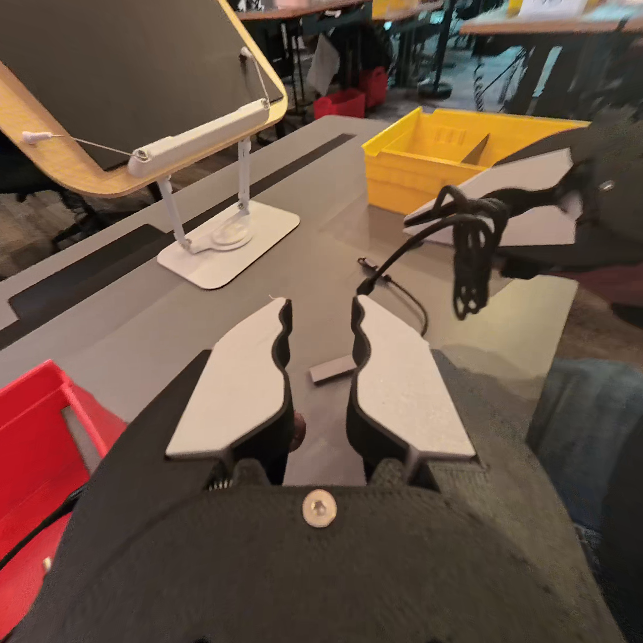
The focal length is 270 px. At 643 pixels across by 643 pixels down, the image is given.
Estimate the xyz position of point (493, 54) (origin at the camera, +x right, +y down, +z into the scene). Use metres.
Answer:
(0.886, -1.371, 1.387)

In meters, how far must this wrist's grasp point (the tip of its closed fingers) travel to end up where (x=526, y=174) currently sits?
0.161

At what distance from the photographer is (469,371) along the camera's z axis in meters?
0.293

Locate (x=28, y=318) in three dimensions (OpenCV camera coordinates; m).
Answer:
(-0.441, -0.005, 0.405)

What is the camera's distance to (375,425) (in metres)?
0.068

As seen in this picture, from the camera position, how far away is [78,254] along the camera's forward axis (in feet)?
1.644

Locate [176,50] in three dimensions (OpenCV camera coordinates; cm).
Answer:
(-17.9, -33.4, 33.3)

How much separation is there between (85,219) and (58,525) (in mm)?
1934

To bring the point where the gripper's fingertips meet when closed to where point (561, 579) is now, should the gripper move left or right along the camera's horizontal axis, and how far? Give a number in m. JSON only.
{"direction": "right", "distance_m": 0.039}

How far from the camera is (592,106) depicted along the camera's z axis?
2.042 metres

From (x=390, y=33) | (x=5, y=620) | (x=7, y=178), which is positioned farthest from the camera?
(x=390, y=33)

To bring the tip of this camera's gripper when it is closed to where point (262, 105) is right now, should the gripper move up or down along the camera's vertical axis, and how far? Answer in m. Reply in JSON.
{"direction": "up", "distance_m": 0.282}

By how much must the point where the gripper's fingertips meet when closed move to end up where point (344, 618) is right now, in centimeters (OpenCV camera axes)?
(0.3, 5.2, -10.5)

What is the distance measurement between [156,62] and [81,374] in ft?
1.265

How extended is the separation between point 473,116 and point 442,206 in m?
0.457

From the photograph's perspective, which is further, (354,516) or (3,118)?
(3,118)

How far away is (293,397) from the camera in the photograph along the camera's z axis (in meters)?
0.292

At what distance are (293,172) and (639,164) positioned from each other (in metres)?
0.603

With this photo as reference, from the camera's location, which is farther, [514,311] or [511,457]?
[514,311]

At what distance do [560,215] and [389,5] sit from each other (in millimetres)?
3988

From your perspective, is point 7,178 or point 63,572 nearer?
point 63,572

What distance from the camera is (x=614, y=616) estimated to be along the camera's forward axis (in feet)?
0.592

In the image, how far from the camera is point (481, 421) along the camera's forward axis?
69 millimetres

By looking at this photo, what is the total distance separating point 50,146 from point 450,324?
0.461 m

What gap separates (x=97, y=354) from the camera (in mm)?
352

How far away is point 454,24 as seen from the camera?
14.772ft

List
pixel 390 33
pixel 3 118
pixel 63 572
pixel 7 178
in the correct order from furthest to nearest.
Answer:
pixel 390 33, pixel 7 178, pixel 3 118, pixel 63 572
